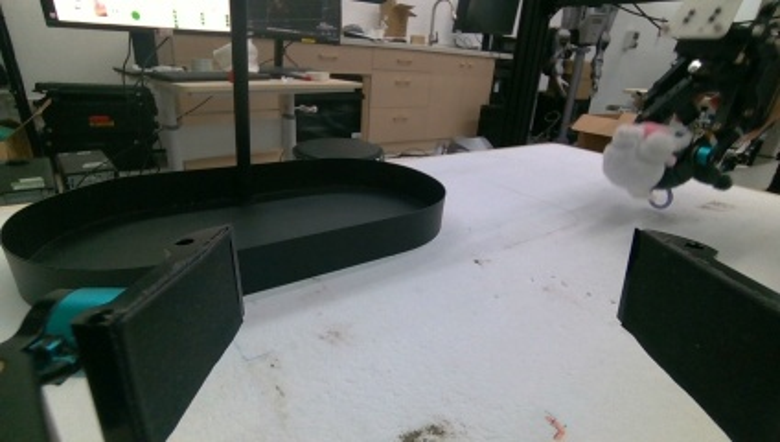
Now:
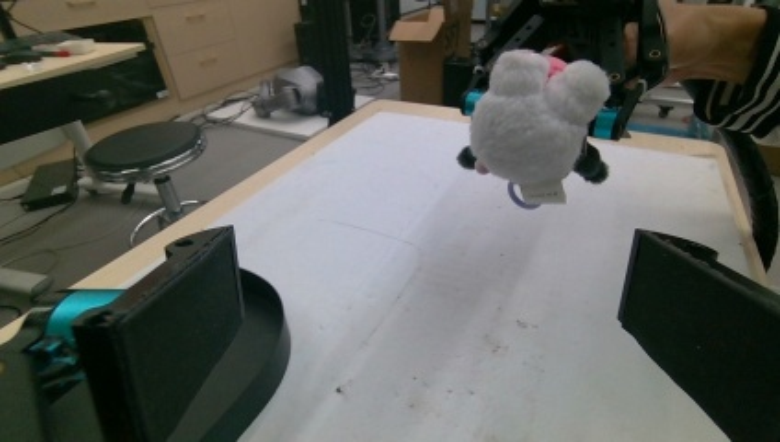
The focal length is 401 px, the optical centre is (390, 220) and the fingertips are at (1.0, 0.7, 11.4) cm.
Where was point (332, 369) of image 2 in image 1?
[473, 250]
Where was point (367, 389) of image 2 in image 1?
[503, 268]
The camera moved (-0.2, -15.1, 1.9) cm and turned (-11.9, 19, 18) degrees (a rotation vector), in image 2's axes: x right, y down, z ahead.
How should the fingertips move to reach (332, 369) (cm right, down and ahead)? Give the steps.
In image 1: (473, 250)
Lens distortion: small
Without the rotation = (473, 250) rotated by (11.9, -19, -18) degrees = (332, 161)
Parallax in y = 161 - 369 = -208 px
Pixels from centre = 161 - 220 = -59 px
Depth = (focal length * move down - pixels from centre * move ahead) / parallax = (401 * (-15.1) - (-59) * 1.9) / (-208) = (-6055.1 - (-112.1)) / (-208) = -5943 / (-208) = 28.6 cm
Right of the camera = (x - centre x) * depth / focal length = (332 - 390) * 28.6 / 401 = -4.1 cm
Down from the camera = (y - centre y) * depth / focal length = (369 - 220) * 28.6 / 401 = 10.6 cm
From the fingertips = (right, down, depth) - fingertips = (-4.1, 10.6, 28.6) - (1.0, 0.7, 11.4) = (-5.1, 9.9, 17.2) cm
Would the fingertips close on that exact spot? no
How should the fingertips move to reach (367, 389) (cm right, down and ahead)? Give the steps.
In image 1: (503, 268)
Lens distortion: small
Without the rotation = (503, 268) rotated by (11.9, -19, -18) degrees = (365, 169)
Parallax in y = 169 - 389 = -220 px
Pixels from centre = 169 - 220 = -51 px
Depth = (focal length * move down - pixels from centre * move ahead) / parallax = (401 * (-15.1) - (-51) * 1.9) / (-220) = (-6055.1 - (-96.9)) / (-220) = -5958.2 / (-220) = 27.1 cm
Right of the camera = (x - centre x) * depth / focal length = (367 - 390) * 27.1 / 401 = -1.6 cm
Down from the camera = (y - centre y) * depth / focal length = (389 - 220) * 27.1 / 401 = 11.4 cm
From the fingertips = (right, down, depth) - fingertips = (-1.6, 11.4, 27.1) - (1.0, 0.7, 11.4) = (-2.6, 10.7, 15.7) cm
Would the fingertips close on that exact spot? no
